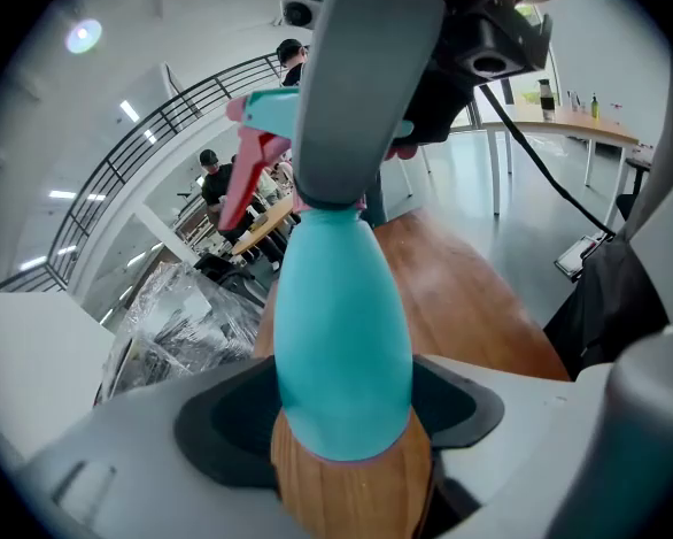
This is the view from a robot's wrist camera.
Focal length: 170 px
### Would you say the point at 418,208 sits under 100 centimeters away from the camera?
yes

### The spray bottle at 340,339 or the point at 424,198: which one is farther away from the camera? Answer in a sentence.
Of the spray bottle at 340,339 and the point at 424,198, the camera is farther from the point at 424,198.

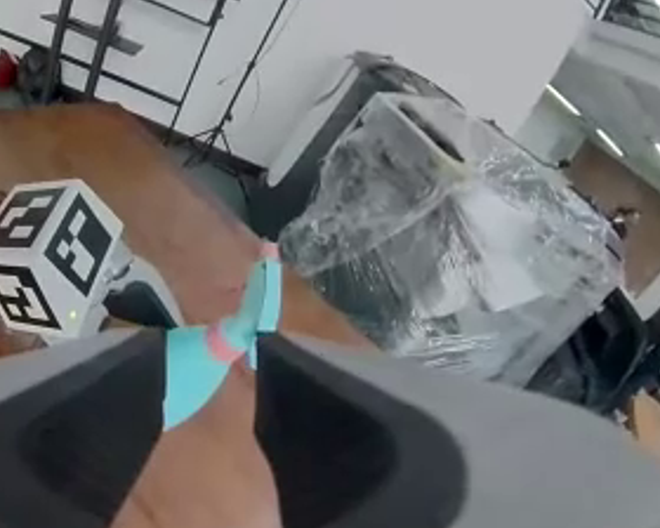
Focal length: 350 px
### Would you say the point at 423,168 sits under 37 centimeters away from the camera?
no

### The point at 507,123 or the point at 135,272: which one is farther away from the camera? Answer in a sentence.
Of the point at 507,123 and the point at 135,272, the camera is farther from the point at 507,123.

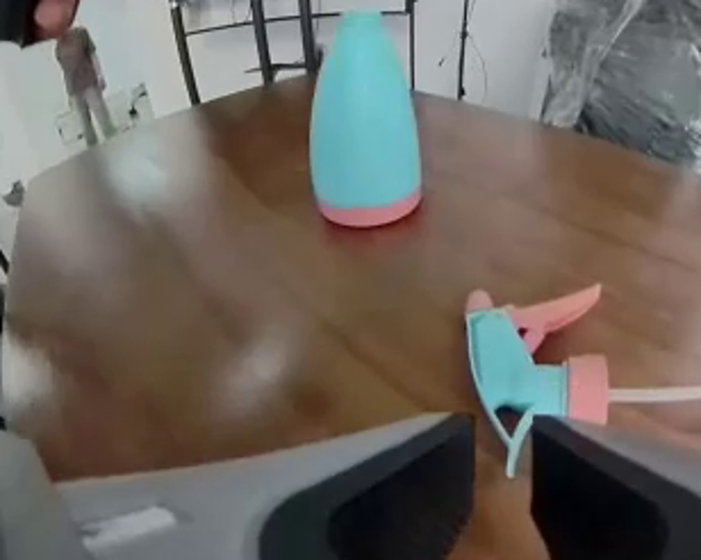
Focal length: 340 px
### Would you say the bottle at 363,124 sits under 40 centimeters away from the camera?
yes

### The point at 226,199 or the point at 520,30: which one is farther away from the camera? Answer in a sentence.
Of the point at 226,199 and the point at 520,30, the camera is farther from the point at 520,30.

